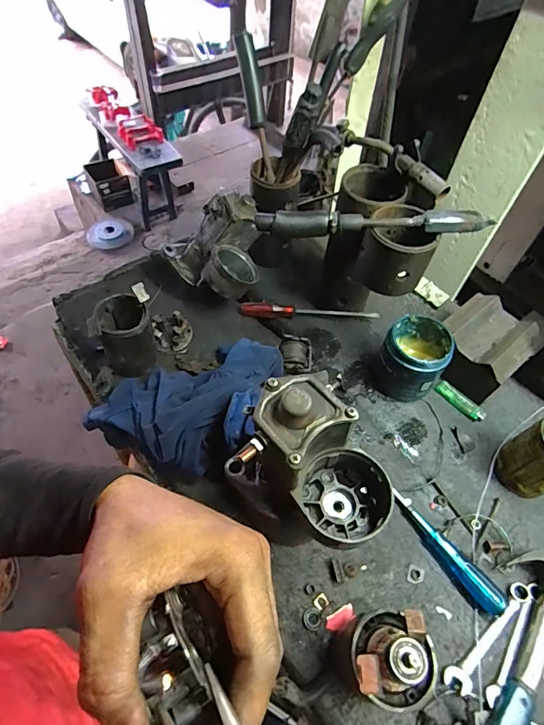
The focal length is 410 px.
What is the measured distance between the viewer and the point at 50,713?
370 millimetres

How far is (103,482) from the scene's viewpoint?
0.791ft

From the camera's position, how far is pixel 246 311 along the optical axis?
2.374ft

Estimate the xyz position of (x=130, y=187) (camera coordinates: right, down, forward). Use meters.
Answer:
(-0.872, -1.080, 2.560)

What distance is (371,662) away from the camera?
0.32 meters

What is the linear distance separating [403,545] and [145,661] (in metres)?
0.42

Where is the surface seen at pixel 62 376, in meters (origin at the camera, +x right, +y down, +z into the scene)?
(-0.819, 0.054, 1.622)

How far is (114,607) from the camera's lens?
17.7cm

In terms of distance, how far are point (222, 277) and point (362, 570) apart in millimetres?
450

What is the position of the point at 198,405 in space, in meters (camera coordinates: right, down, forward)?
(-0.091, 0.054, 0.516)

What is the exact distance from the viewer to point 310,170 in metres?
0.78

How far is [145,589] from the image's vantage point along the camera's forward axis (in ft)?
0.61

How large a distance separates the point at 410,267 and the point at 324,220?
123 millimetres

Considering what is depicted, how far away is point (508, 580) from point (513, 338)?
320 millimetres

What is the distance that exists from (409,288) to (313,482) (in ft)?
0.98

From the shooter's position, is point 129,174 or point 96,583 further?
point 129,174

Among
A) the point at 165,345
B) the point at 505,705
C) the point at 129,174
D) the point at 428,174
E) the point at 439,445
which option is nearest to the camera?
the point at 505,705

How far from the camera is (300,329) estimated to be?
2.348 feet

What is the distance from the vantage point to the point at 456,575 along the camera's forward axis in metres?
0.50

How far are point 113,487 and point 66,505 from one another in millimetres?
33

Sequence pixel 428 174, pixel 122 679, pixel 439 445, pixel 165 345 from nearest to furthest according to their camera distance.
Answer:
1. pixel 122 679
2. pixel 428 174
3. pixel 439 445
4. pixel 165 345

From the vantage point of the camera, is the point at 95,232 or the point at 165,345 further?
the point at 95,232

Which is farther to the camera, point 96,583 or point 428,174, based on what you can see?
point 428,174
